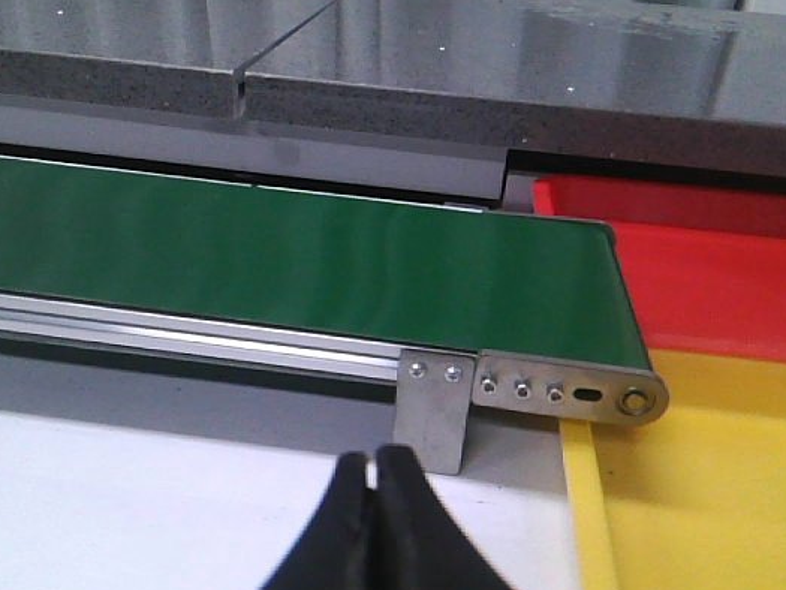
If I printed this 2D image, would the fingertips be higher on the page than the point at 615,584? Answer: Yes.
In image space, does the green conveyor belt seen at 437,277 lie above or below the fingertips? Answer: In the 2D image, the green conveyor belt seen at 437,277 is above the fingertips.
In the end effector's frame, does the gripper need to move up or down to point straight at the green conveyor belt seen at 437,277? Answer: It's down in the gripper's frame.
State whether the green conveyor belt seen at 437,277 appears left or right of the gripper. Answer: Hmm, right.
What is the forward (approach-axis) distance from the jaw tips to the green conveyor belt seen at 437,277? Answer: Around 25.4 cm to go.
